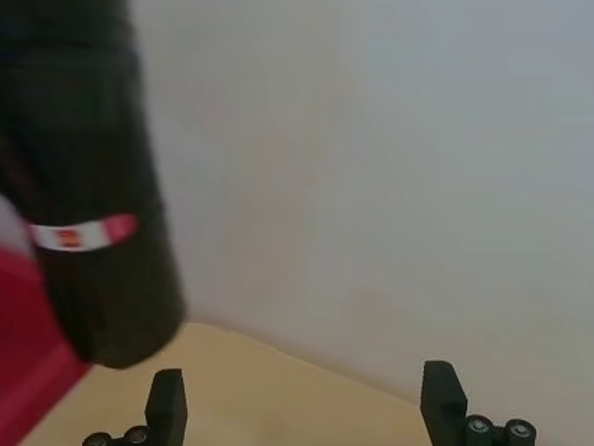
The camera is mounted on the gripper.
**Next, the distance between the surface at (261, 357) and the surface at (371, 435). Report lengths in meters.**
0.081

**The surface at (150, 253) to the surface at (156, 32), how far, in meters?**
0.153

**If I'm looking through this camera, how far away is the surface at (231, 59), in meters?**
0.284

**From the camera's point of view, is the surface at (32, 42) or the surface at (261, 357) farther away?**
surface at (261, 357)

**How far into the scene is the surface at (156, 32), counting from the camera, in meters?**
0.286

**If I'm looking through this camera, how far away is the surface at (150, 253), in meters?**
0.176

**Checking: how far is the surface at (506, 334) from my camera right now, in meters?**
0.316

